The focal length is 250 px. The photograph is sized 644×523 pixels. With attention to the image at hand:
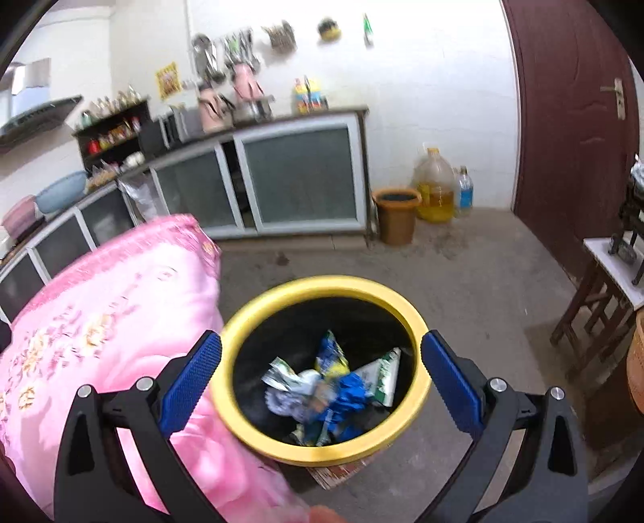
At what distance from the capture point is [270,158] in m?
1.129

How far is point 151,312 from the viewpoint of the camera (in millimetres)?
294

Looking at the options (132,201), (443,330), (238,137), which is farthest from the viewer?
(132,201)

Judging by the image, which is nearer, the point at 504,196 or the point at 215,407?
the point at 215,407

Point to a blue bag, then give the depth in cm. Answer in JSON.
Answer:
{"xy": [346, 392], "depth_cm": 27.6}

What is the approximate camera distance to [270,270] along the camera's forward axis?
51.68 inches

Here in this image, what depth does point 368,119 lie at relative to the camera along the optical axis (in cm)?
141.9

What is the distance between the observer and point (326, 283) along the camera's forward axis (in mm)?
378

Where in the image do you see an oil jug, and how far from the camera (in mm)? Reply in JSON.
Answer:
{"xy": [435, 189], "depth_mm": 1394}

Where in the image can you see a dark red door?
(572,120)

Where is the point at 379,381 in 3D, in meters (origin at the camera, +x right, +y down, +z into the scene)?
(0.075, 0.155, 0.289)

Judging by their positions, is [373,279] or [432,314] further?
[373,279]

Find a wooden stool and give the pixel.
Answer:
[600, 306]

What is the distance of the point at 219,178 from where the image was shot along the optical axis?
1.259 metres

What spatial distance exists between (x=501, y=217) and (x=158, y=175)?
2.404m

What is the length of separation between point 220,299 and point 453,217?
1534 mm

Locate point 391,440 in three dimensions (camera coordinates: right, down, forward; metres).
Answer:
(0.062, 0.160, 0.173)

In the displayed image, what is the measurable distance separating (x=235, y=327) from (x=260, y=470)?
0.200 meters

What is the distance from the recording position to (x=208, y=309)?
0.374 meters

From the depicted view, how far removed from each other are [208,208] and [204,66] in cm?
117.2

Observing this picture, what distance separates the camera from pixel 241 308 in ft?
3.548

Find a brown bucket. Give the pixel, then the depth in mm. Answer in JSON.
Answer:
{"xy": [397, 213], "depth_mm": 1203}
